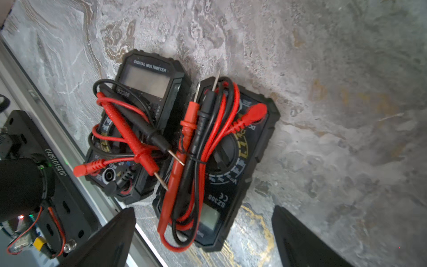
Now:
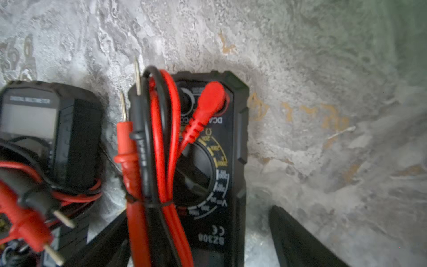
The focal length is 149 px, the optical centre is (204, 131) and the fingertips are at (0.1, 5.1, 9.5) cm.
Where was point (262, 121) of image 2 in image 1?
[321, 101]
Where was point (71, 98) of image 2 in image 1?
[182, 72]
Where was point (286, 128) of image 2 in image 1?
[342, 110]
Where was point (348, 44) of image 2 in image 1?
[402, 48]
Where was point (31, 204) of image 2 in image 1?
[154, 141]
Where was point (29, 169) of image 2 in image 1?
[144, 116]
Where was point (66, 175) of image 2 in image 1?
[165, 126]
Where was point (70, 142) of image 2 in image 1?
[173, 103]
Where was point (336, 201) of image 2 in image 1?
[381, 173]
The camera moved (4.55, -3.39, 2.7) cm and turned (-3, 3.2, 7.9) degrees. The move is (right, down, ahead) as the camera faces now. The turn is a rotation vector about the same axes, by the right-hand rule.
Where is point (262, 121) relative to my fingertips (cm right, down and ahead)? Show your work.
Same point in image 1: (321, 101)
Lens distortion: small
Without the rotation = (321, 101) rotated by (3, -3.2, -7.9) degrees = (304, 79)
Disparity in x = 304 − 262 = 42 px
Pixels from centre = 304 − 204 = 100 px
Depth = (focal length × move right − pixels from centre × move ahead) ÷ disparity = (149 × 4.55 − 100 × 2.7) ÷ 42 = (677.95 − 270) ÷ 42 = 407.95 ÷ 42 = 9.7 cm
Right of the camera = (x − centre x) × depth ÷ focal length = (262 − 204) × 9.7 ÷ 149 = 3.8 cm
Down from the camera = (y − centre y) × depth ÷ focal length = (121 − 131) × 9.7 ÷ 149 = -0.7 cm
Offset = (right, down, depth) − fingertips = (3.8, -0.7, 9.7) − (0.1, 5.1, 9.5) = (3.7, -5.8, 0.2) cm
Between the fingers? no
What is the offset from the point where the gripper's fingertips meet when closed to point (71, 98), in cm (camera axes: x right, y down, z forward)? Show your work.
Same point in image 1: (182, 72)
Lens distortion: small
Without the rotation = (182, 72) rotated by (3, -3.2, -7.9) degrees = (164, 66)
Disparity in x = 164 − 71 = 93 px
Pixels from centre = 164 − 204 = -40 px
Depth = (focal length × move right − pixels from centre × move ahead) ÷ disparity = (149 × 4.55 − (-40) × 2.7) ÷ 93 = (677.95 − (-108)) ÷ 93 = 785.95 ÷ 93 = 8.5 cm
Right of the camera ≈ -7.6 cm
Down from the camera ≈ -1.7 cm
Offset = (right, down, depth) − fingertips = (-7.6, -1.7, 8.5) − (0.1, 5.1, 9.5) = (-7.7, -6.8, -1.0) cm
Between the fingers? no
